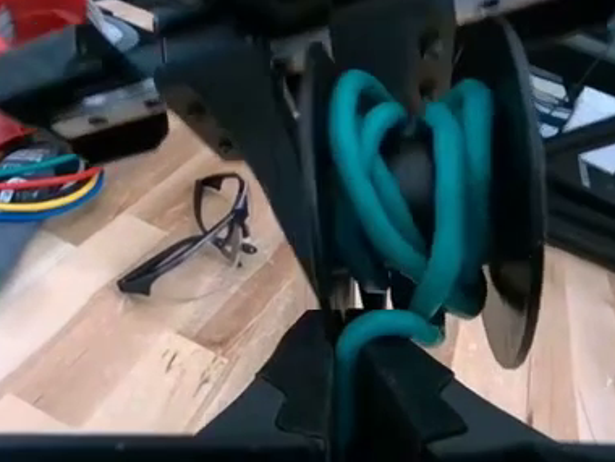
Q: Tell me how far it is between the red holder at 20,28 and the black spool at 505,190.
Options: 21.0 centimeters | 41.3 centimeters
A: 41.3 centimeters
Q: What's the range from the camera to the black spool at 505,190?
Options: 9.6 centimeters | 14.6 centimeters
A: 9.6 centimeters
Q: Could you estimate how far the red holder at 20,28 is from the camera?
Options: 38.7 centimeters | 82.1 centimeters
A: 38.7 centimeters
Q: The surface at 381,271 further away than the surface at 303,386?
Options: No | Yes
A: Yes
